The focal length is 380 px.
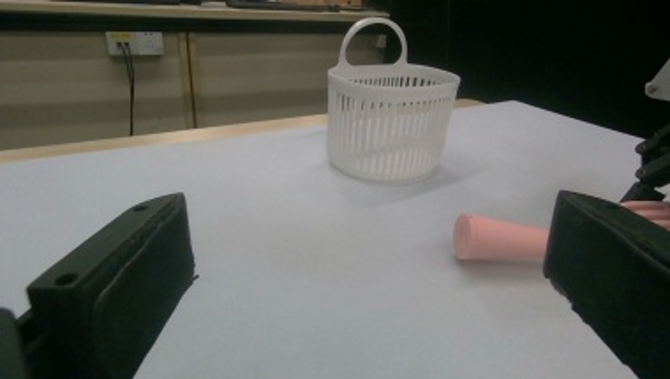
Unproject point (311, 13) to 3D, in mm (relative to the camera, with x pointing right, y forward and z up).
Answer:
(-93, 1468, 683)

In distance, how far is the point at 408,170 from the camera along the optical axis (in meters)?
0.367

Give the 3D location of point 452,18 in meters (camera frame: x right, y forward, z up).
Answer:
(0.453, 1.472, 0.663)

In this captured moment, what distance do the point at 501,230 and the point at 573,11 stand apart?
45.39 inches

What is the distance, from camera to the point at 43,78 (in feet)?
3.858

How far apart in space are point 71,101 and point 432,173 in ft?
4.325

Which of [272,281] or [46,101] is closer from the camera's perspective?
[272,281]

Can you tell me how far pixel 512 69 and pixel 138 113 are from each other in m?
1.333

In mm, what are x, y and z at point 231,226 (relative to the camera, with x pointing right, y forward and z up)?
(-78, 289, -28)

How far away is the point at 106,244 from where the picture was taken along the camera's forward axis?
67 mm

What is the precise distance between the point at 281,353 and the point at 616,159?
1.586 feet

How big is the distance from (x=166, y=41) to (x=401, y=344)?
1398mm

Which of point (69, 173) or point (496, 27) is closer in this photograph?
point (69, 173)

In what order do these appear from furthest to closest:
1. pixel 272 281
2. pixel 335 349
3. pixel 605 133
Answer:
1. pixel 605 133
2. pixel 272 281
3. pixel 335 349

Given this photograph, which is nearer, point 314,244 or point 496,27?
point 314,244

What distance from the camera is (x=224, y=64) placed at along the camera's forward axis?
1.472m

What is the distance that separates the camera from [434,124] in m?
0.359

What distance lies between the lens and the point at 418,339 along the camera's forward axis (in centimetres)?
20.9

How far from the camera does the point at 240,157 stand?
1.297ft

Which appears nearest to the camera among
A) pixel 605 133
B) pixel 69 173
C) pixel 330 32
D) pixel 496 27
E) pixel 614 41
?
pixel 69 173

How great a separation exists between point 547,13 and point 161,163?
125.9cm

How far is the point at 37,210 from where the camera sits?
0.936 feet

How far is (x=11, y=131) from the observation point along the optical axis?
1.195 meters
